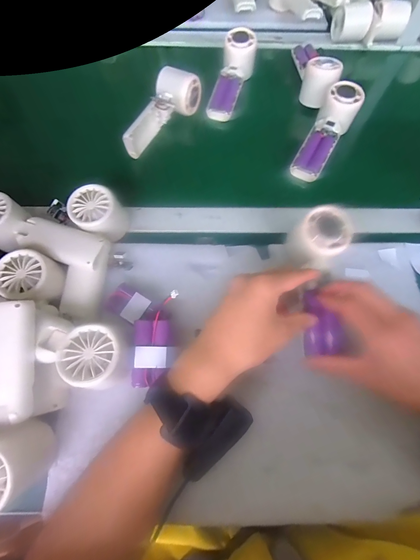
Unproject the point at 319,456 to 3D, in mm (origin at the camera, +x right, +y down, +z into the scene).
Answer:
(105, 170, 246)

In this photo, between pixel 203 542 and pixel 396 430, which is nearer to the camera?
pixel 396 430

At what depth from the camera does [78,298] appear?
0.940 ft

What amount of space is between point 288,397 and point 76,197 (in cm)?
32.7

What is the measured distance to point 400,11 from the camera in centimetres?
46.8

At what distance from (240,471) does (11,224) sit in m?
0.363

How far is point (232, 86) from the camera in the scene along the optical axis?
0.436 m

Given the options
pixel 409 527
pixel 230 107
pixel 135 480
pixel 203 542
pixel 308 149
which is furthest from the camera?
pixel 230 107

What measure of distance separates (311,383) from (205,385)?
131 millimetres

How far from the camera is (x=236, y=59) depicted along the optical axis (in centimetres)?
44.0

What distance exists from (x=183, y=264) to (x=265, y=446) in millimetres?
215

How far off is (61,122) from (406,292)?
67.7 centimetres

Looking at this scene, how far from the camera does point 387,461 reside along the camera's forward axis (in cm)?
23.9

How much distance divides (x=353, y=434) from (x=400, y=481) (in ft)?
0.171

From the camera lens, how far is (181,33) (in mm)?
514

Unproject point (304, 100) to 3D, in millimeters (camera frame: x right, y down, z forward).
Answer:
(162, -306, 436)

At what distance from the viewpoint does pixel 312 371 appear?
0.879 ft

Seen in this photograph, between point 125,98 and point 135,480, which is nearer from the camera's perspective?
point 135,480

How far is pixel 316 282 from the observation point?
28.0 centimetres

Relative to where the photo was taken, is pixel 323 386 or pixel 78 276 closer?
pixel 323 386

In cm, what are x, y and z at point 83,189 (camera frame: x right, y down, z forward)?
(-15.0, -10.7, 30.2)

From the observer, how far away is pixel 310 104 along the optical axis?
0.430 m

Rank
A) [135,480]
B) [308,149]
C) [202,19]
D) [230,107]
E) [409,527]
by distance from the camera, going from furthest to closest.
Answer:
[202,19], [230,107], [308,149], [409,527], [135,480]
